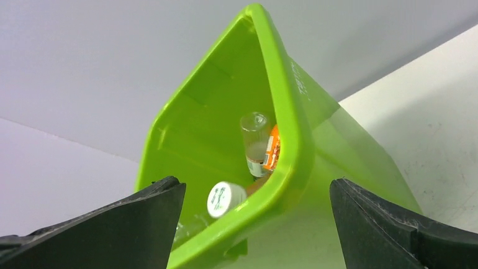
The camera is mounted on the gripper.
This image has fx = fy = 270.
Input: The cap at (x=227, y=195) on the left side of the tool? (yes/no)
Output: yes
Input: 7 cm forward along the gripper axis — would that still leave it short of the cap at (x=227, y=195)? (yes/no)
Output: no
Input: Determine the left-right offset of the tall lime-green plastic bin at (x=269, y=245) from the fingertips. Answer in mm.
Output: Maybe 11 mm right.
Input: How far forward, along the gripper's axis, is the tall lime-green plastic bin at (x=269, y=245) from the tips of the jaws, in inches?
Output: About 0.5 in along the axis.
